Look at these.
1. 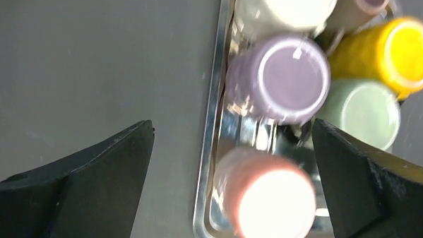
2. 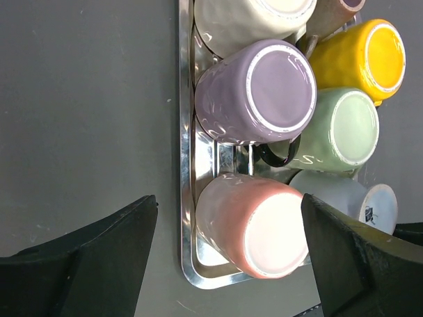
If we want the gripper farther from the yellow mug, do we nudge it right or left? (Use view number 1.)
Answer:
left
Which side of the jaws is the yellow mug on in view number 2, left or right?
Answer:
right
